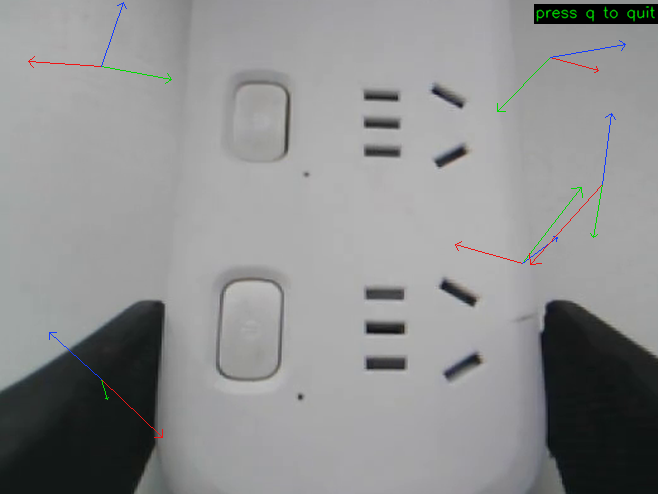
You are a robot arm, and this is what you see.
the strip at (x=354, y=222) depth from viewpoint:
12.0 cm
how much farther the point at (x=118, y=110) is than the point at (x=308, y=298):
3.5 cm
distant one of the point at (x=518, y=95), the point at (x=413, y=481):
the point at (x=518, y=95)
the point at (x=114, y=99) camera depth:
15.3 cm
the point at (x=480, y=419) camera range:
11.2 cm
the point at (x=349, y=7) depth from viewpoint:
13.1 cm
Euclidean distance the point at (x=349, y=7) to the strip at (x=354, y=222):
4.8 cm
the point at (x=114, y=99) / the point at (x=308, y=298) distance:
7.6 cm
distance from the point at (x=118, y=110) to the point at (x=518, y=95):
10.1 cm
